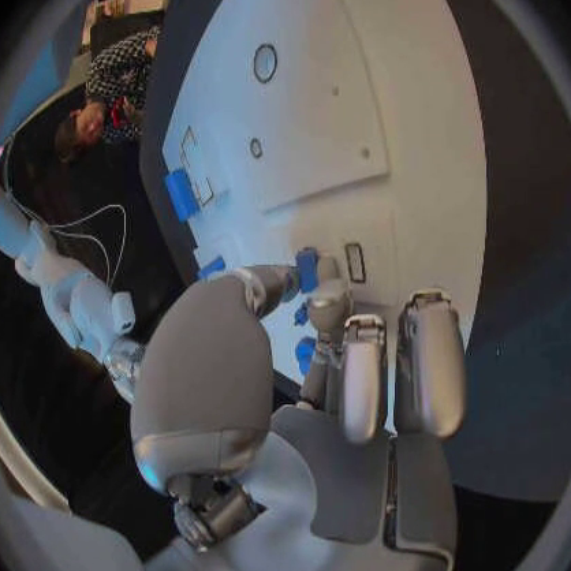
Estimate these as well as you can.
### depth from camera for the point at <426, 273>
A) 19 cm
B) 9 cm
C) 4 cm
B

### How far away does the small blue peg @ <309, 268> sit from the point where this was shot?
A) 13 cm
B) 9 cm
A

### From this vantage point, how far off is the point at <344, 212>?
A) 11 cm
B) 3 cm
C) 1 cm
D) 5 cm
A

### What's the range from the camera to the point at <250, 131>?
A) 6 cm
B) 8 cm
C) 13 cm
C

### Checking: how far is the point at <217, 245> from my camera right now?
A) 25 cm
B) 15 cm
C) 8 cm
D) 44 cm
A

